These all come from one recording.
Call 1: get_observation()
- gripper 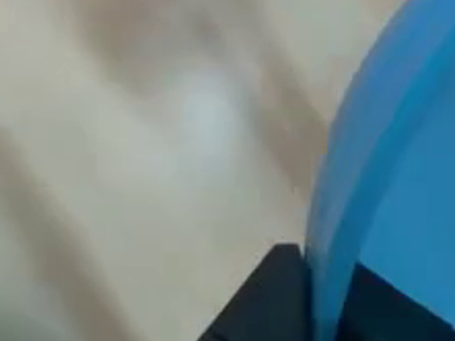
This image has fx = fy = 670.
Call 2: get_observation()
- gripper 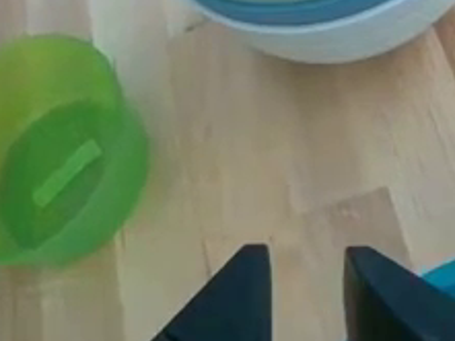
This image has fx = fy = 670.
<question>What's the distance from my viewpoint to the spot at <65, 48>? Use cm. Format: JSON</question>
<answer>{"value_cm": 34.6}</answer>
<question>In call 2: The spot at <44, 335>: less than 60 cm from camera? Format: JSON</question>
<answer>{"value": true}</answer>
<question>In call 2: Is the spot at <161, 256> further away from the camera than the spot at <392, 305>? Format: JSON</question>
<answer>{"value": true}</answer>
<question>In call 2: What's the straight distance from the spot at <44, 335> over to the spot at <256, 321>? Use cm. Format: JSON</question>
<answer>{"value_cm": 27.4}</answer>
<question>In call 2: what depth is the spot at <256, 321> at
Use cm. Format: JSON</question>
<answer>{"value_cm": 7.8}</answer>
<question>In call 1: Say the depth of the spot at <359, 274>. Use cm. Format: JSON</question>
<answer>{"value_cm": 9.2}</answer>
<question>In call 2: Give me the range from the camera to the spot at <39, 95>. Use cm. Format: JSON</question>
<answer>{"value_cm": 37.4}</answer>
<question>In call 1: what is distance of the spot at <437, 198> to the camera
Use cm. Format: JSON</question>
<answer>{"value_cm": 11.5}</answer>
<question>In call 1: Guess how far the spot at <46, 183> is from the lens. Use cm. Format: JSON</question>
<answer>{"value_cm": 25.3}</answer>
